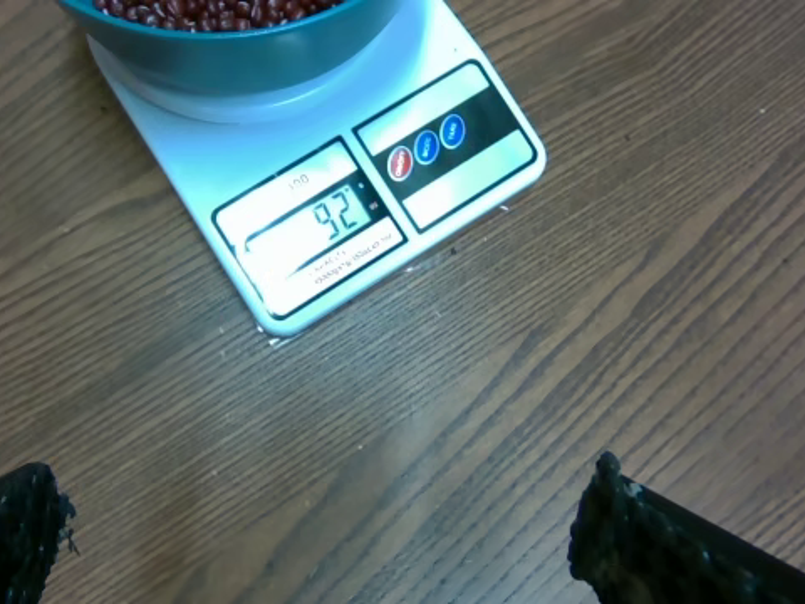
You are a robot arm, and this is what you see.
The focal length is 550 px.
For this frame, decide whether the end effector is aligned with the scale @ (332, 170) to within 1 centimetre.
no
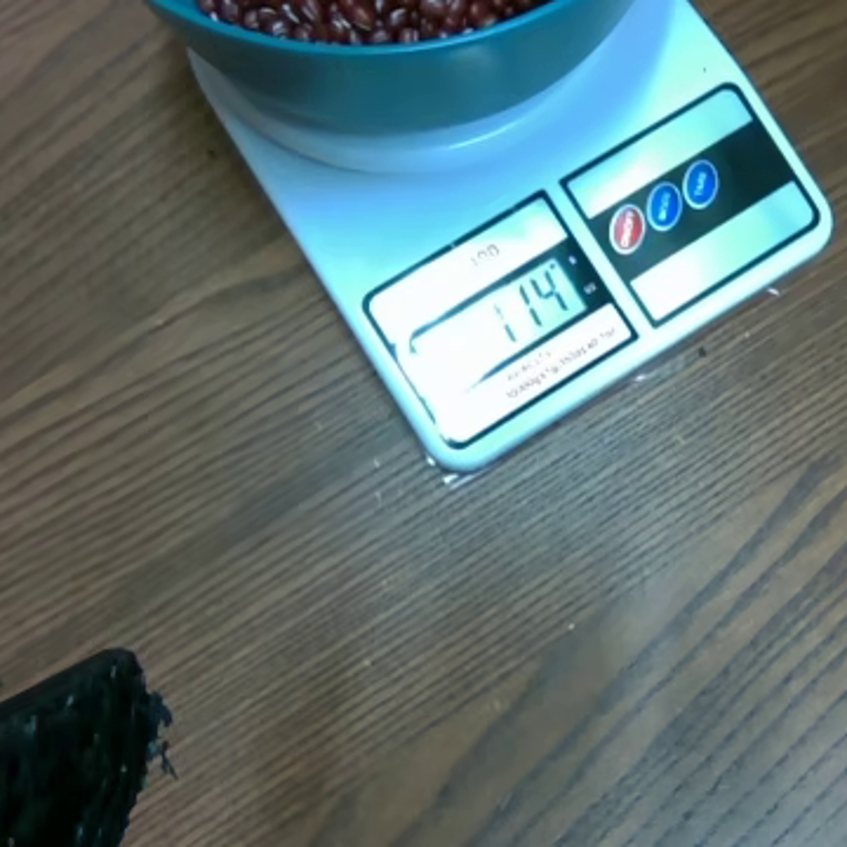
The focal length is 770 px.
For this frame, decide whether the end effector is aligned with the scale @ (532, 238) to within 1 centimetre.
no
